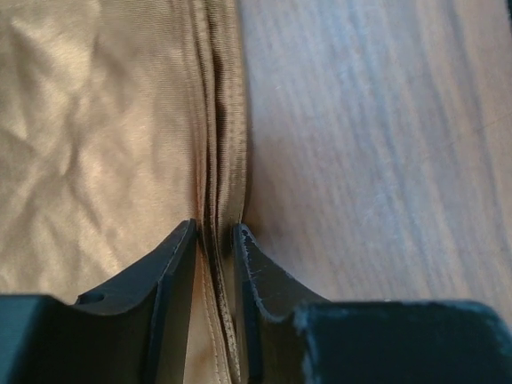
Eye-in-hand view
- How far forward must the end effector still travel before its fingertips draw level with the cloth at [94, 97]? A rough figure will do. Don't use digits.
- forty-six millimetres
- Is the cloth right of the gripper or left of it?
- left
